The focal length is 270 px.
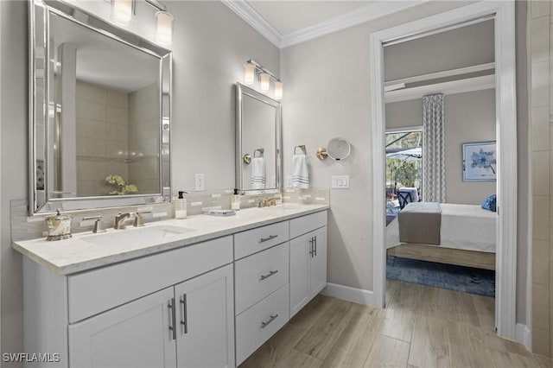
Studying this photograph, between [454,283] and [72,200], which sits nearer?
[72,200]

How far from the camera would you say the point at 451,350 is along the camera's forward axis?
1.75 metres

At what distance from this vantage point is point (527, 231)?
6.01 ft

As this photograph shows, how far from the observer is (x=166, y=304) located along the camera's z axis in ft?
3.54

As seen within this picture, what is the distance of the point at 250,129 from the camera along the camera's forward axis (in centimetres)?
246

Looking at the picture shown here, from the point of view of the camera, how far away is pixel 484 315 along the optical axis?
2.17 metres

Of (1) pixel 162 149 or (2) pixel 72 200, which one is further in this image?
(1) pixel 162 149

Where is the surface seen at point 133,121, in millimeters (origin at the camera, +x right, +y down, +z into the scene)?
(-851, -373, 1581)

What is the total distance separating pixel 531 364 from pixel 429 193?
406 cm

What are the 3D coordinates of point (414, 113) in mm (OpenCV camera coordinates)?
(2847, -1455, 5488)

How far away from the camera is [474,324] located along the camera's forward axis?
6.74 ft

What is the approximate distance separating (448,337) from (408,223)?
5.08 ft

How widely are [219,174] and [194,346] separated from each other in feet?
4.14

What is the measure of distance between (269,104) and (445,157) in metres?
4.21

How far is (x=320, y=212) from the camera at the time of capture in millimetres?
2449

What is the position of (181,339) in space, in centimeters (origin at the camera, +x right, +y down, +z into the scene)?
(-41, 66, 113)

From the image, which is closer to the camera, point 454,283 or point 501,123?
point 501,123

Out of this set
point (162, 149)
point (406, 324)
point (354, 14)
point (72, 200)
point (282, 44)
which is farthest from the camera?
point (282, 44)

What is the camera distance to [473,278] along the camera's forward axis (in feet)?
9.75

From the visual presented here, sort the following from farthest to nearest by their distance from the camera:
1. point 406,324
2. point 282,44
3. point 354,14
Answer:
1. point 282,44
2. point 354,14
3. point 406,324

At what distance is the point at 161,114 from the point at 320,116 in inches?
60.8

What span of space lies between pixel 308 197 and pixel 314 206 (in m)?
0.31

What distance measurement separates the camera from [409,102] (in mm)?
5547
